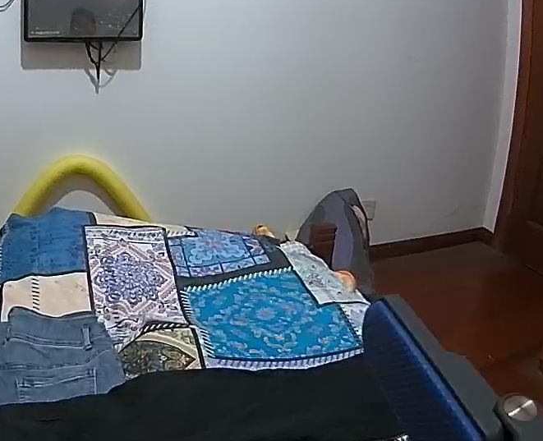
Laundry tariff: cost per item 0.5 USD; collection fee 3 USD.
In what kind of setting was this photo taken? The photo was taken indoors, in a room with a plain pale wall.
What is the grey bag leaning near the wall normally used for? Carrying personal belongings
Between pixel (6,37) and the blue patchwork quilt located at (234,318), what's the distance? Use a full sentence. The real-world distance between pixel (6,37) and the blue patchwork quilt located at (234,318) is approximately 126.3 cm.
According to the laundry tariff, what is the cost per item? 0.5 USD
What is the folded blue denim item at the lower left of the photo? A pair of jeans
